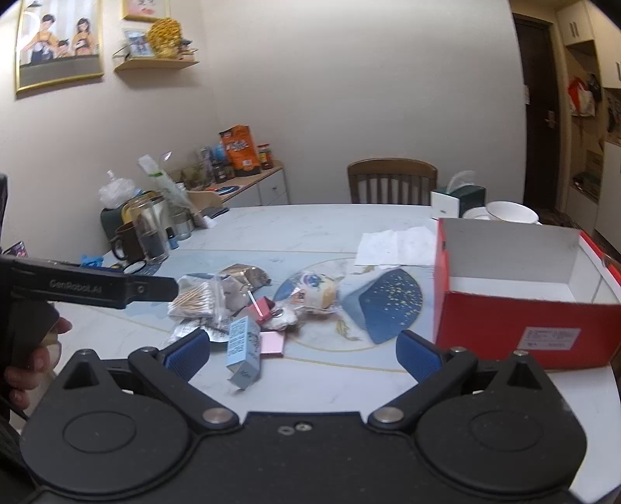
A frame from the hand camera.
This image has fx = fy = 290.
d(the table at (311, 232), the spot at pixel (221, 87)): 1253 mm
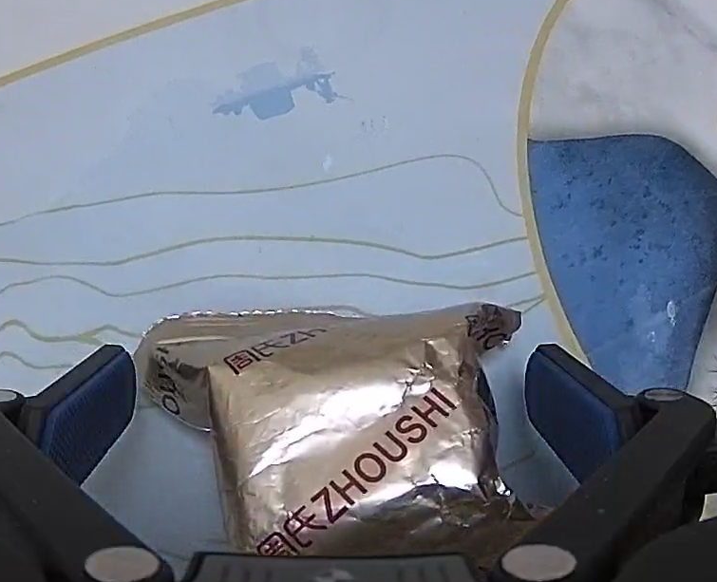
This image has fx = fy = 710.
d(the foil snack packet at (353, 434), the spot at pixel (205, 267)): 78 mm
